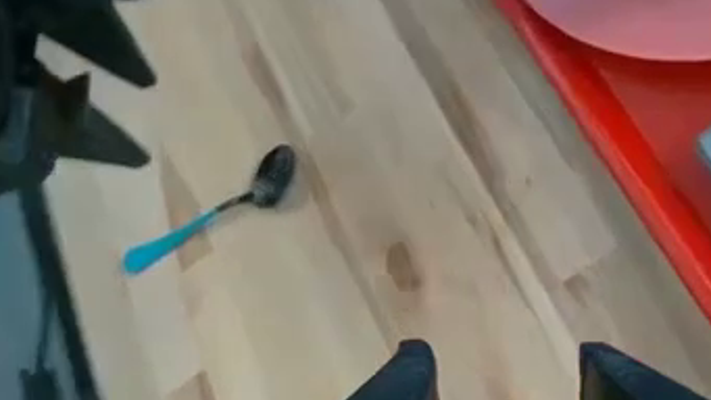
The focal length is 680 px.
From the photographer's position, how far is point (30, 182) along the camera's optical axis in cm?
28.3

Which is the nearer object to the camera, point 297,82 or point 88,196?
point 297,82

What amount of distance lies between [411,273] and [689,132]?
0.166 meters

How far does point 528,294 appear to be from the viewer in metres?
0.343

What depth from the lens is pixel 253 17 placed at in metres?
0.507

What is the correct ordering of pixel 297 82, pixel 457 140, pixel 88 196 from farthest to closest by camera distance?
1. pixel 88 196
2. pixel 297 82
3. pixel 457 140

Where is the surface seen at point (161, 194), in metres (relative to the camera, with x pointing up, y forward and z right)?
(0.002, 0.515, -0.137)

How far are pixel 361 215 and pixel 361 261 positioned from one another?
0.093 feet

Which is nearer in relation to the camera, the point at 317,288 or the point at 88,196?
the point at 317,288

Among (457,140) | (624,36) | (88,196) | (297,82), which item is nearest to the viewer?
(624,36)

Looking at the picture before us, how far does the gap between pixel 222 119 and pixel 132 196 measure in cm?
9.5

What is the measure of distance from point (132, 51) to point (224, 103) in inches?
4.53

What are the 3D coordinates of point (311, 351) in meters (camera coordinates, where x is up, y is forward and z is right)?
(-0.092, 0.410, -0.025)

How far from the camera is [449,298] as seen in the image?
36.8 cm

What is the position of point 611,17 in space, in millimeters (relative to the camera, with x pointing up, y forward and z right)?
(92, 333, 129)

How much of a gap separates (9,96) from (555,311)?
256 mm

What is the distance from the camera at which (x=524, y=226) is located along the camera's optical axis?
35.4 centimetres

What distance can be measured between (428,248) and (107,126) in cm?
17.4

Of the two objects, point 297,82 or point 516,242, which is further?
point 297,82

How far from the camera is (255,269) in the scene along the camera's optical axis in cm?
45.1

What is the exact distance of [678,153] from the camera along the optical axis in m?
0.313

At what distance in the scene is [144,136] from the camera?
541 millimetres

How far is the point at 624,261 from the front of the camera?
32.0 cm
